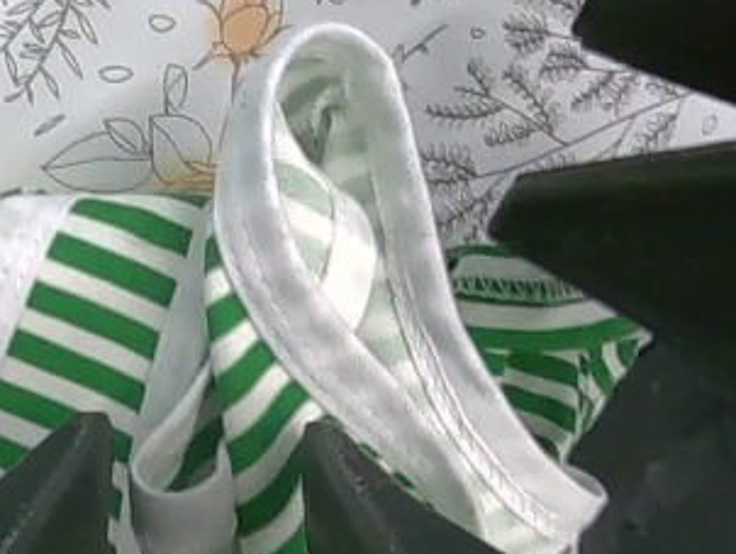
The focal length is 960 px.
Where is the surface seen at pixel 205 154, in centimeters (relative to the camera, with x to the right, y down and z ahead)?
(-3.9, -2.9, 22.6)

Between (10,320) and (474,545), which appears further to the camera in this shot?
(10,320)

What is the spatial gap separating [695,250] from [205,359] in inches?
2.88

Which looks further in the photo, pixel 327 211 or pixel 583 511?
pixel 583 511

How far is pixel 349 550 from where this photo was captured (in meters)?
0.10

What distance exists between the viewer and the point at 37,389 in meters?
0.15

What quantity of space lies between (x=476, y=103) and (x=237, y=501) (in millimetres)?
153

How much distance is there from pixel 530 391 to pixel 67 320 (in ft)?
0.30

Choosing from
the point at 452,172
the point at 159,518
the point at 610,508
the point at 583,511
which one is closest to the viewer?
the point at 159,518

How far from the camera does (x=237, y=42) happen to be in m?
0.22

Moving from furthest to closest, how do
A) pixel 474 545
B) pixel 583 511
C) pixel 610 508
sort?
pixel 610 508, pixel 583 511, pixel 474 545

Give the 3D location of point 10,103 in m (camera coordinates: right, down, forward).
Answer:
(-0.076, -0.037, 0.198)

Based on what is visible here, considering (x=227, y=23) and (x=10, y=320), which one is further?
(x=227, y=23)

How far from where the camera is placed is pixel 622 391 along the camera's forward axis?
332 mm

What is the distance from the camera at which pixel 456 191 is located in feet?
0.89

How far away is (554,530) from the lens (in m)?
0.17

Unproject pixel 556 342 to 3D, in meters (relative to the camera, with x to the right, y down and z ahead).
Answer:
(0.036, 0.013, 0.196)

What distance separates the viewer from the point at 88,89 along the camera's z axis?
0.21m

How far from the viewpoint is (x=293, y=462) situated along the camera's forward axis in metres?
0.15

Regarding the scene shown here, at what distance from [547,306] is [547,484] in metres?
0.04

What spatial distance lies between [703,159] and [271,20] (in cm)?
12.1

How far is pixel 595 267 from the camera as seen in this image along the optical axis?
0.15 meters

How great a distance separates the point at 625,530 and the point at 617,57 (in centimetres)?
20.6
